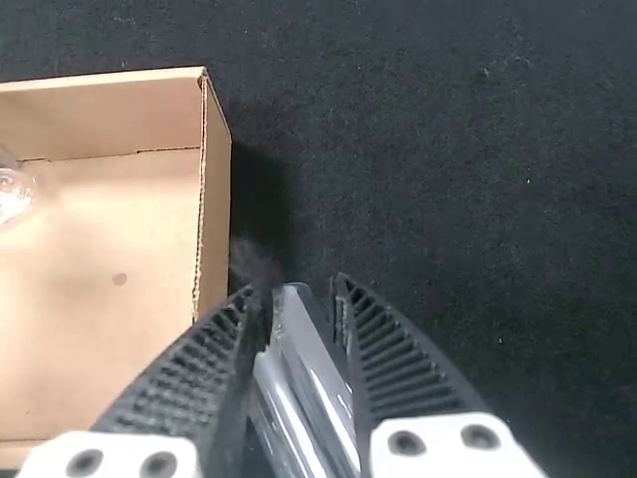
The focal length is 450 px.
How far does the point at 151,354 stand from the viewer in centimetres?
19.7

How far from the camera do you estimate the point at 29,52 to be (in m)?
0.273

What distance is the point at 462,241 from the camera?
202 millimetres

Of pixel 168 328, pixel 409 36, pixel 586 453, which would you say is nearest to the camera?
pixel 586 453

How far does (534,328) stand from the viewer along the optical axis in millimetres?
186

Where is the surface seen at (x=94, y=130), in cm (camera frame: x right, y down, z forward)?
(-10.5, -4.9, 21.8)

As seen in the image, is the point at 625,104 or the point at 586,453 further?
the point at 625,104

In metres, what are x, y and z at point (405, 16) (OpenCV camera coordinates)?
(0.052, -0.120, 0.252)

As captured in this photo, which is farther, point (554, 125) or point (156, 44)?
point (156, 44)

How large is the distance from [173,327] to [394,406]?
136mm

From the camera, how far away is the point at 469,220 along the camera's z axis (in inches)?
8.09

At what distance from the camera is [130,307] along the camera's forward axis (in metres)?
0.206

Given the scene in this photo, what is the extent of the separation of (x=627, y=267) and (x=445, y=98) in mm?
113

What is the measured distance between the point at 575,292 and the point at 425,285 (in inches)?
2.41

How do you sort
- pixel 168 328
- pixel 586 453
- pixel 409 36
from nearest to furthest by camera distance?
pixel 586 453, pixel 168 328, pixel 409 36

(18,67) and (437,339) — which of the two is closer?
(437,339)

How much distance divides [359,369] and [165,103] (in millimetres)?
154

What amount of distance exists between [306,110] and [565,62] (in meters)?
0.134

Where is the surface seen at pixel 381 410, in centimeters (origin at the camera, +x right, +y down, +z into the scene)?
(1.3, 3.4, 8.7)

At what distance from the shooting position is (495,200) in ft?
0.681

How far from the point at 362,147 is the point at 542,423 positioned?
5.55 inches

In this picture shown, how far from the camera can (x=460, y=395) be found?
8.9 centimetres

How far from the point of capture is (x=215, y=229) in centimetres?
19.2
